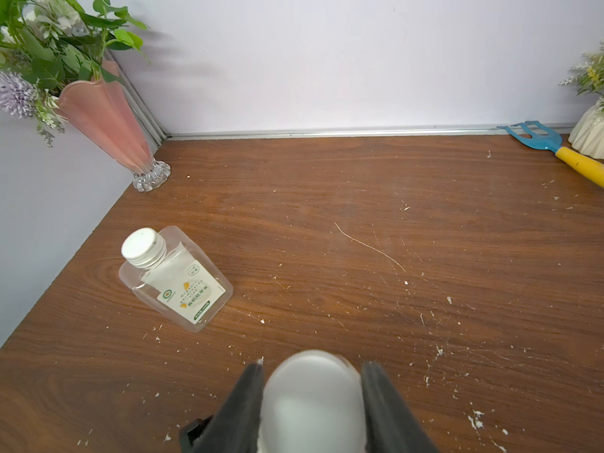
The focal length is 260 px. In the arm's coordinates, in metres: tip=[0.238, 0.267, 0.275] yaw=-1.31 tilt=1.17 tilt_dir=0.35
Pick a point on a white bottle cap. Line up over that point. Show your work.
White bottle cap: pixel (312, 398)
Where the gripper would land: (303, 378)
Error right in the picture: about 0.005 m
Error up in the picture: about -0.008 m
Picture right, in the arm's axes = (cos(yaw), sin(yaw)) = (cos(-1.31), sin(-1.31)) = (0.258, -0.966)
Picture up, in the arm's axes = (-sin(yaw), cos(yaw)) = (0.966, 0.258)
Move = error right * picture right + error up * picture up = 0.005 * (0.258, -0.966) + (-0.008) * (0.966, 0.258) = (-0.006, -0.007) m
Goal = tip + move = (0.238, 0.267) + (-0.006, -0.007) = (0.232, 0.260) m
Distance to move = sqrt((-0.006)^2 + (-0.007)^2) = 0.009 m
Lined up to begin with (within 0.02 m)? 0.009 < 0.02, so yes
